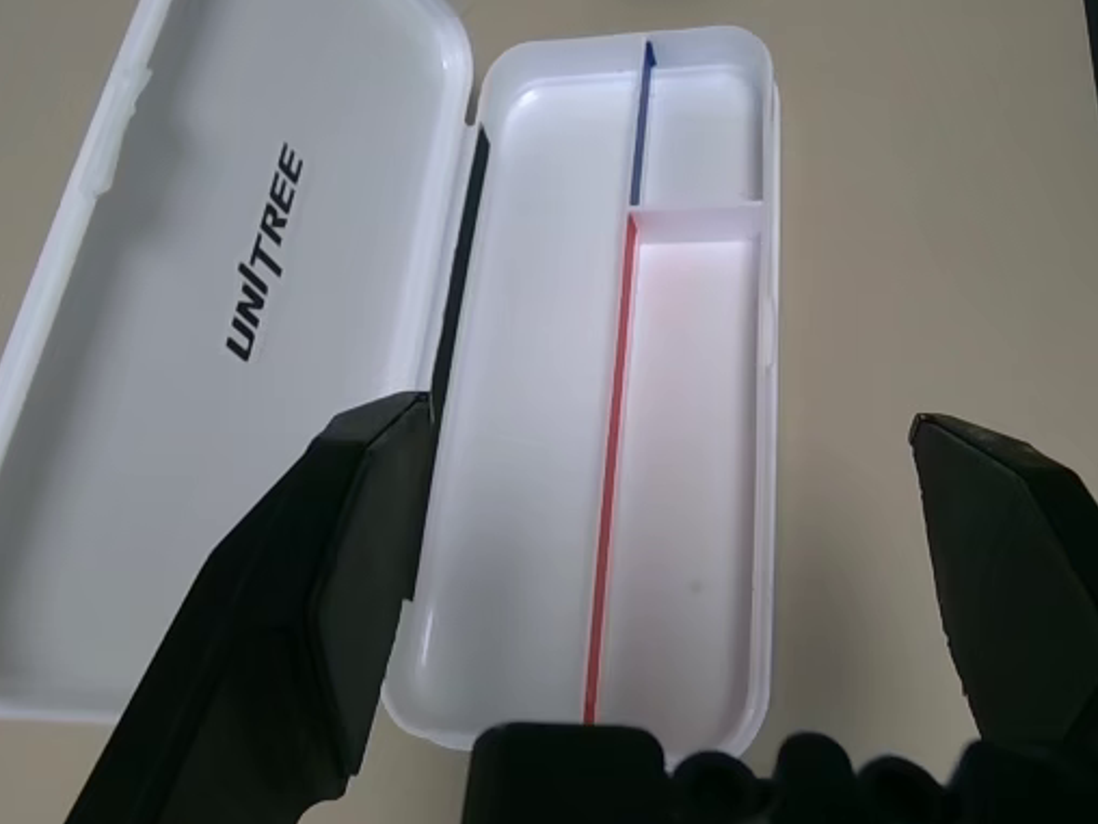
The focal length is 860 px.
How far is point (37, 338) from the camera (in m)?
0.142
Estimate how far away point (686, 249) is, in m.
0.233
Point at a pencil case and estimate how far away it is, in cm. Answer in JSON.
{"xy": [573, 422], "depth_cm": 21.8}
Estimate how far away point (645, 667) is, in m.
0.192
